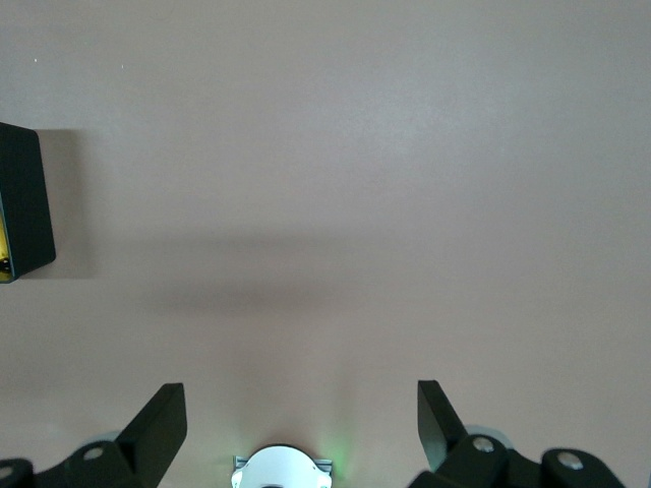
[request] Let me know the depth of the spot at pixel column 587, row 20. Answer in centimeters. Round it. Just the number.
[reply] 57
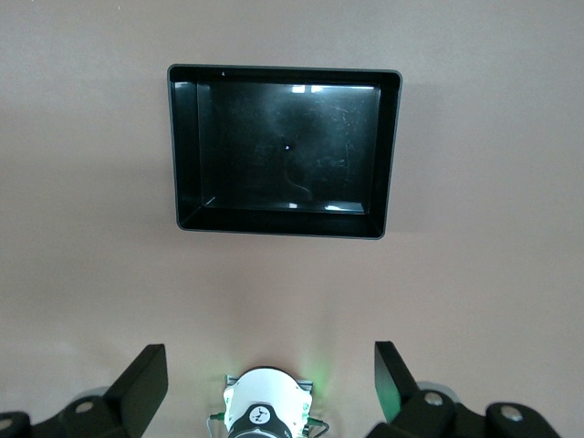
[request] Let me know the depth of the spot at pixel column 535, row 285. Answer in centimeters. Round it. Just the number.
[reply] 65
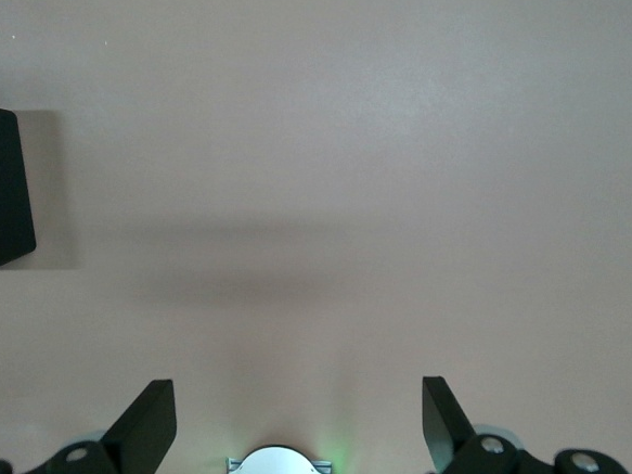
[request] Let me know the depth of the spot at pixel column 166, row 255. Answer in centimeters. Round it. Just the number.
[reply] 68
